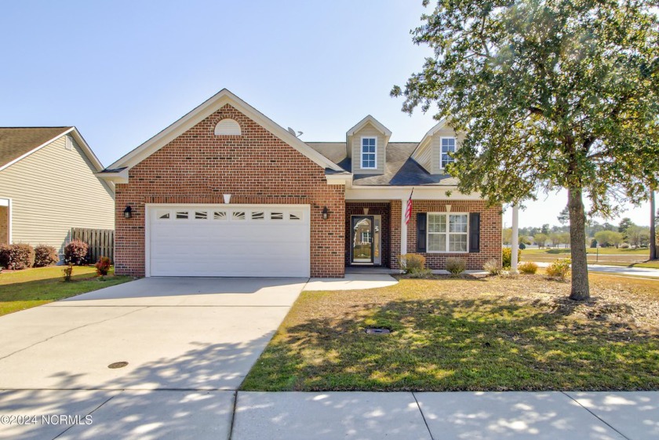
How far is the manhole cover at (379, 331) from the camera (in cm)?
567.4
